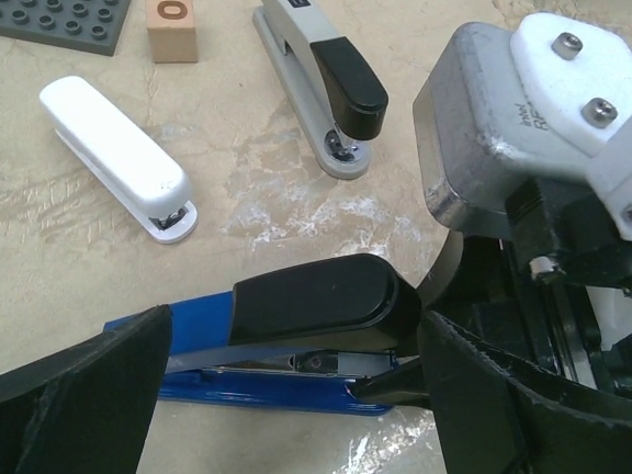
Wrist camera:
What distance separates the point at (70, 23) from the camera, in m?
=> 0.282
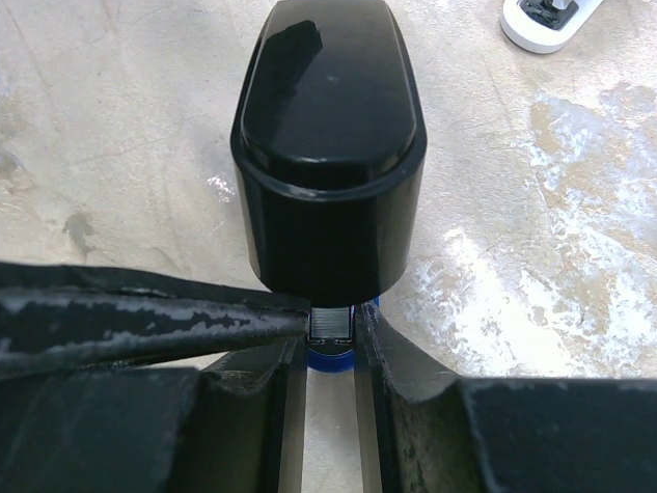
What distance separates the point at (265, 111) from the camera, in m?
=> 0.080
